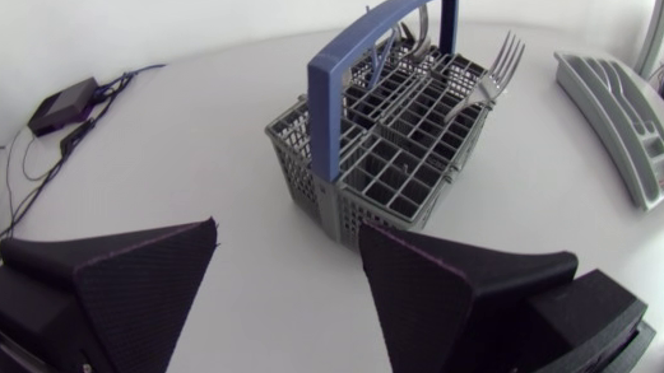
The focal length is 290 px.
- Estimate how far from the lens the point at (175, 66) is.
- 55.8 cm
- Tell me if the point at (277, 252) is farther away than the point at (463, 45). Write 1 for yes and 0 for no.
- 0
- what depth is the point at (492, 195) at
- 32.2 cm
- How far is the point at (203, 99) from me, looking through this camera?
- 47.0 cm
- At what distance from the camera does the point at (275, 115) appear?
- 42.7 cm
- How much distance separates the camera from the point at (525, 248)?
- 27.9 cm
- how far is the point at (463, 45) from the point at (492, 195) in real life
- 36.9 cm
